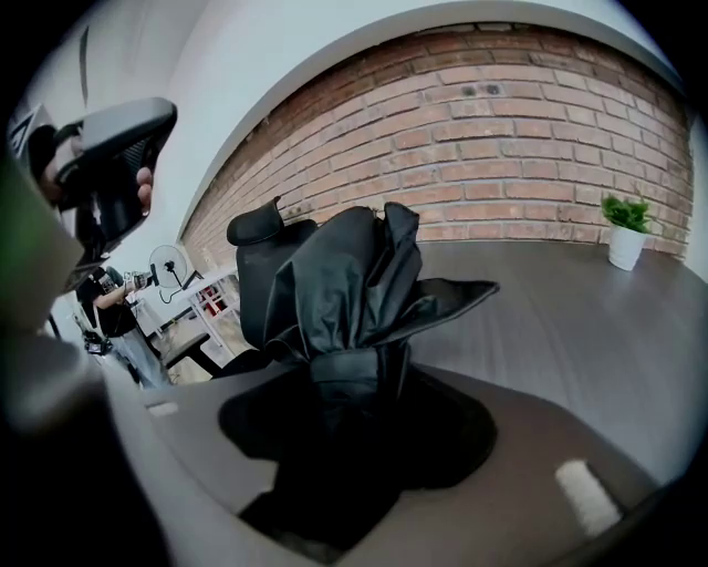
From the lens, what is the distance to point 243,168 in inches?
28.80

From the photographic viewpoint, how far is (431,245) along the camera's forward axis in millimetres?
492

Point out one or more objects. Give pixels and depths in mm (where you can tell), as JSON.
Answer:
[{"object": "black office chair", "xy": [258, 236], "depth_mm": 627}, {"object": "small potted plant", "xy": [627, 230]}, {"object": "dark grey desk", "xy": [575, 332]}, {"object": "folded umbrella", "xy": [343, 282], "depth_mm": 86}, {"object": "brick wall", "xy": [497, 143]}]

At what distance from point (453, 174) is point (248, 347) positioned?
1854mm

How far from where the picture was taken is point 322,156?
20.76 inches

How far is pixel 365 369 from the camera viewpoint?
0.076 m

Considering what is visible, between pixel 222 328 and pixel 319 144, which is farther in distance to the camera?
pixel 222 328

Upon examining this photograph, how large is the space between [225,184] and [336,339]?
1378mm

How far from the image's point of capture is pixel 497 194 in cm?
34.5

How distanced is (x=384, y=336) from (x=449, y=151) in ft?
1.737

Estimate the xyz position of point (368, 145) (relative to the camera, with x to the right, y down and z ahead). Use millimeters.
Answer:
(41, -428, 445)

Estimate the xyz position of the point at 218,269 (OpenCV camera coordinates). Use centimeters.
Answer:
(-112.6, -8.5, 113.3)

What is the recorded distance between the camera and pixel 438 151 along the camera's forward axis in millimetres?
368

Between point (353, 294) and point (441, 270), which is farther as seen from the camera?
point (441, 270)

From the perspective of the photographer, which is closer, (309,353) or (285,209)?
(309,353)

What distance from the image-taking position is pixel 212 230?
127.9 centimetres

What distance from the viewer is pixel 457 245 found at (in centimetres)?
44.8

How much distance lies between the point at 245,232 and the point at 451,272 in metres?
0.785
